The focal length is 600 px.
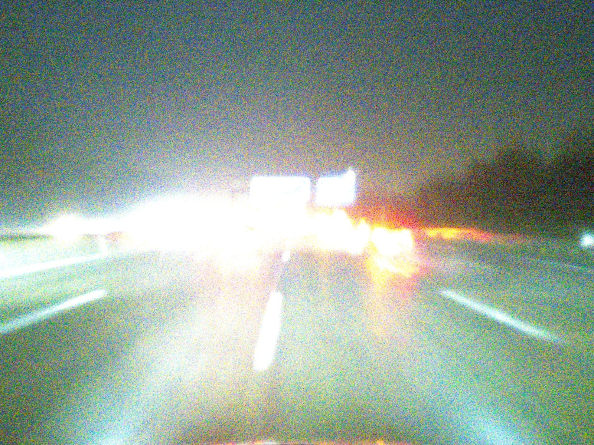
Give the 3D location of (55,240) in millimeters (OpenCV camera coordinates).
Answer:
(-9334, 659, 23025)

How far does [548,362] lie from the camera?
6649 mm

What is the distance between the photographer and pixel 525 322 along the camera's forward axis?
9337mm

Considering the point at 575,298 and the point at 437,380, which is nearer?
the point at 437,380

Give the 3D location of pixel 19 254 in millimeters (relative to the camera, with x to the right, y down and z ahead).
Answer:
(-9260, 1015, 19882)

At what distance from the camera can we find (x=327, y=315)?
9.85 m

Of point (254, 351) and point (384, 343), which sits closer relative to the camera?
point (254, 351)

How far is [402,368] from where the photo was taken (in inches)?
249

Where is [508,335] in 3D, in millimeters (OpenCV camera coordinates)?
(2826, 1439, 8065)

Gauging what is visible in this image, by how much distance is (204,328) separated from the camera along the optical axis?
27.5 feet

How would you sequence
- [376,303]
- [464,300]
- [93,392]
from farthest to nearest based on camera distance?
[464,300]
[376,303]
[93,392]

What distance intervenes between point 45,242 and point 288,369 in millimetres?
18193

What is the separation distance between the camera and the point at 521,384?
5.80m

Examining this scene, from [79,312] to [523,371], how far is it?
6.84m

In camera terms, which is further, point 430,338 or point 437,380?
point 430,338

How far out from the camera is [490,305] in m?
11.4

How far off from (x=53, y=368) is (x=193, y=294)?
5.98m

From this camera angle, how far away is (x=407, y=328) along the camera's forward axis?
8726mm

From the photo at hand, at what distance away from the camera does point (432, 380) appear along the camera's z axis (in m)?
5.84

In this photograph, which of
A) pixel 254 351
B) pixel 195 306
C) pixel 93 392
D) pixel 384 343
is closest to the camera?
pixel 93 392

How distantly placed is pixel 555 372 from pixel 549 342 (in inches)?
71.3

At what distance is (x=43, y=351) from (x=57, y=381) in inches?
59.5

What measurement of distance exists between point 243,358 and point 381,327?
2.67 metres
